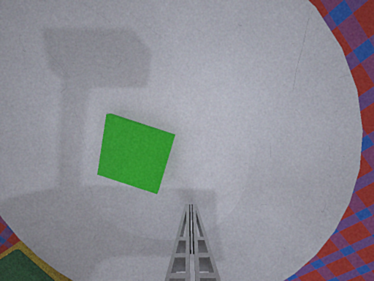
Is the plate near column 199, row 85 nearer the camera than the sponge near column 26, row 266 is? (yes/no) yes
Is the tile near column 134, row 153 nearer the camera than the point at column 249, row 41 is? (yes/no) no
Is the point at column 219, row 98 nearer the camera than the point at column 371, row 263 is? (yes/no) yes
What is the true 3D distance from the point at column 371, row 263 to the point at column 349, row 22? Straight line: 7.2 inches.
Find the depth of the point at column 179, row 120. Estimated at 4.2 inches.
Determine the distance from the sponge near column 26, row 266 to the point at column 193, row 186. Around 5.6 inches.
